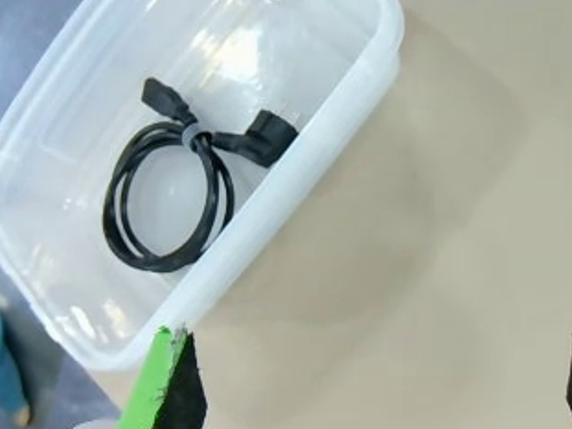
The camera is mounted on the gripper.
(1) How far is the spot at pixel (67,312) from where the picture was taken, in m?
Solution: The camera is 0.479 m from the spot at pixel (67,312).
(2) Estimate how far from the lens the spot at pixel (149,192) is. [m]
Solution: It's 0.558 m away.
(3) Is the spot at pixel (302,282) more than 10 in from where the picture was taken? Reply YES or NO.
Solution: YES
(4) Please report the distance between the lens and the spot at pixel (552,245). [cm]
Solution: It's about 45.2 cm away.
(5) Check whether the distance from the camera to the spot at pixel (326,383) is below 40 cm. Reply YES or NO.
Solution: NO
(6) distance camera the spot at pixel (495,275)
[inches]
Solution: Roughly 18.3 in from the viewpoint.
